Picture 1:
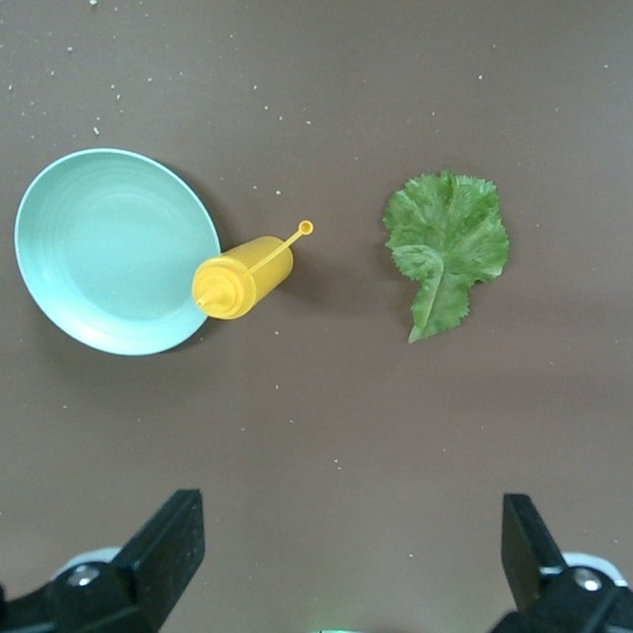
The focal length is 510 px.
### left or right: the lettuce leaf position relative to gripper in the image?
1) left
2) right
2

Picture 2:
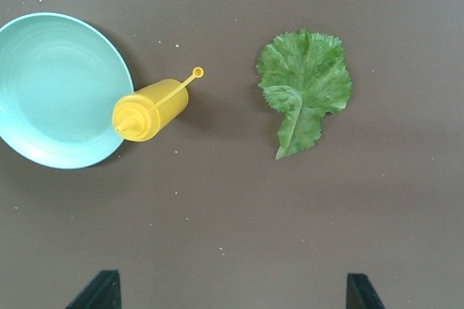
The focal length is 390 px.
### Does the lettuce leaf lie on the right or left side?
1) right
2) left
1

